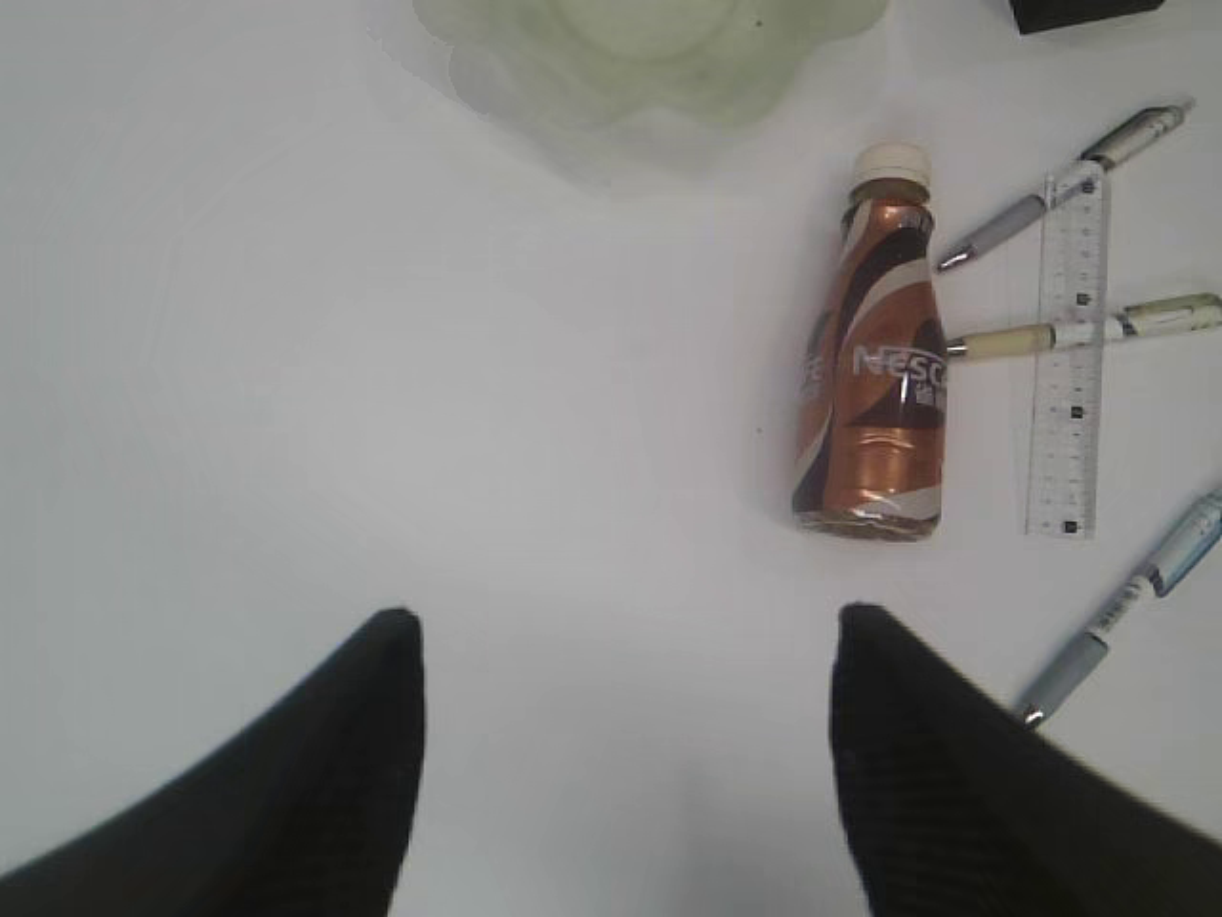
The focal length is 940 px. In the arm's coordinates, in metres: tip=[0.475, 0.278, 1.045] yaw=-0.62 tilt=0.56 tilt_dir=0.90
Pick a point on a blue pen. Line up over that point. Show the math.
Blue pen: at (1037, 702)
Where the gripper would land: (600, 630)
Gap right in the image ~ 0.178 m
Gap up in the image ~ -0.025 m
Image right, in the arm's axes = (cos(yaw), sin(yaw)) = (cos(-0.62), sin(-0.62)) = (0.814, -0.581)
Image up, in the arm's axes = (-sin(yaw), cos(yaw)) = (0.581, 0.814)
Move = gap right * image right + gap up * image up = 0.178 * (0.814, -0.581) + (-0.025) * (0.581, 0.814) = (0.130, -0.124) m
Goal = tip + move = (0.475, 0.278) + (0.130, -0.124) = (0.605, 0.154) m
Length of the move = sqrt(0.130**2 + (-0.124)**2) = 0.180 m
Lined up before the move (within 0.02 m)? 0.180 >= 0.02, so no
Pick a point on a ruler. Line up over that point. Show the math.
Ruler: at (1062, 472)
Where the gripper would land: (600, 630)
Gap right in the image ~ 0.198 m
Gap up in the image ~ 0.069 m
Image right, in the arm's axes = (cos(yaw), sin(yaw)) = (cos(-0.62), sin(-0.62)) = (0.814, -0.581)
Image up, in the arm's axes = (-sin(yaw), cos(yaw)) = (0.581, 0.814)
Move = gap right * image right + gap up * image up = 0.198 * (0.814, -0.581) + 0.069 * (0.581, 0.814) = (0.201, -0.059) m
Goal = tip + move = (0.475, 0.278) + (0.201, -0.059) = (0.676, 0.219) m
Length of the move = sqrt(0.201**2 + (-0.059)**2) = 0.209 m
Lined up before the move (within 0.02 m)? 0.209 >= 0.02, so no
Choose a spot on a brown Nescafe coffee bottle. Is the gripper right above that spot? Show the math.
Brown Nescafe coffee bottle: at (871, 430)
Where the gripper would land: (600, 630)
Gap right in the image ~ 0.101 m
Gap up in the image ~ 0.076 m
Image right, in the arm's axes = (cos(yaw), sin(yaw)) = (cos(-0.62), sin(-0.62)) = (0.814, -0.581)
Image up, in the arm's axes = (-sin(yaw), cos(yaw)) = (0.581, 0.814)
Move = gap right * image right + gap up * image up = 0.101 * (0.814, -0.581) + 0.076 * (0.581, 0.814) = (0.126, 0.003) m
Goal = tip + move = (0.475, 0.278) + (0.126, 0.003) = (0.601, 0.281) m
Length of the move = sqrt(0.126**2 + 0.003**2) = 0.126 m
Lined up (within 0.02 m)? 0.126 >= 0.02, so no
